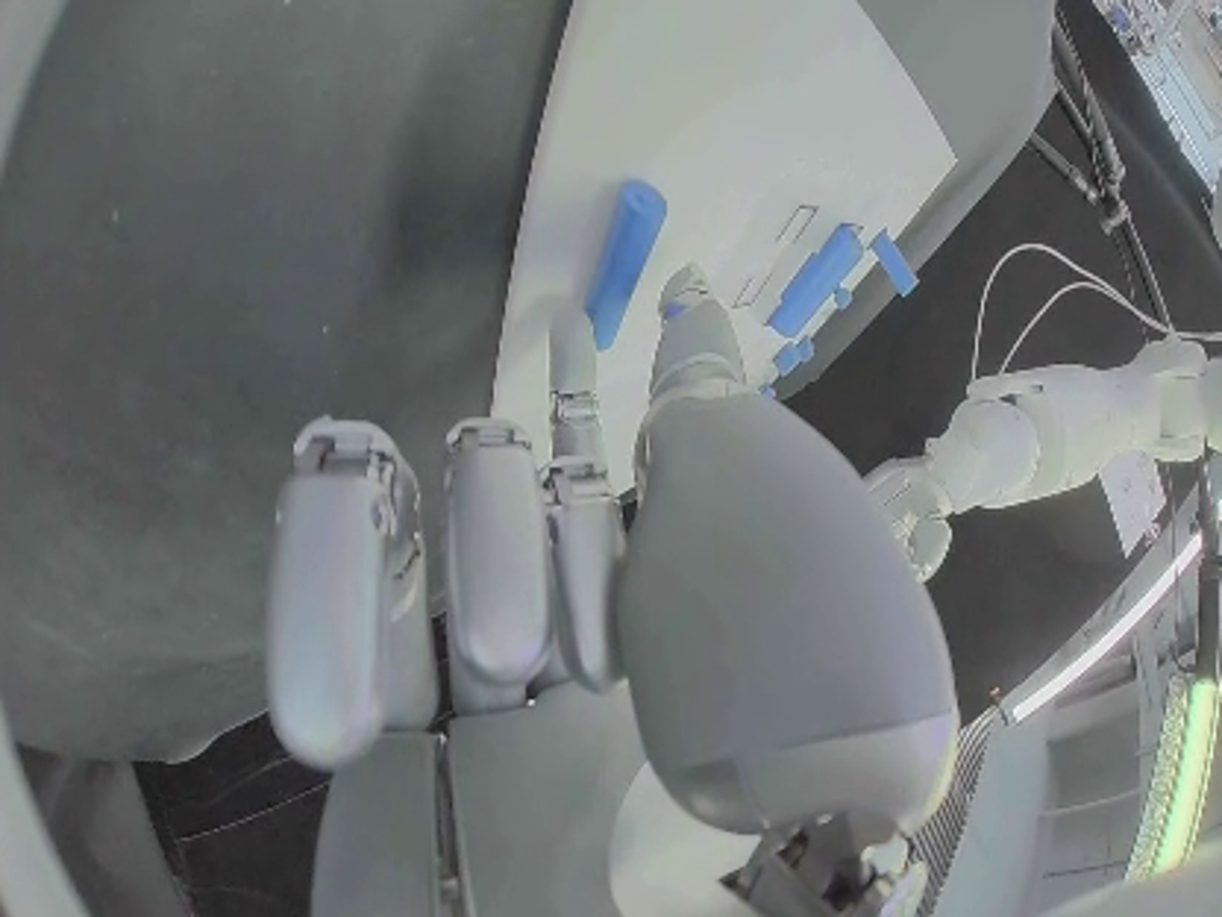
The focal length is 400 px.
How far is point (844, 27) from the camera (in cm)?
9.4
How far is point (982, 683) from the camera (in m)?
0.848
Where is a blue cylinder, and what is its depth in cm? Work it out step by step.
Pixel: (630, 263)
Endpoints: (593, 326), (649, 187)
Span in pixels = √((649 - 593)² + (326 - 187)²) = 150 px
Physical span ≈ 4.0 cm
Distance = focal length × physical span / span in pixels = 400 × 4.0 / 150 = 10.7 cm
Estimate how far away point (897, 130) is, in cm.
16.6
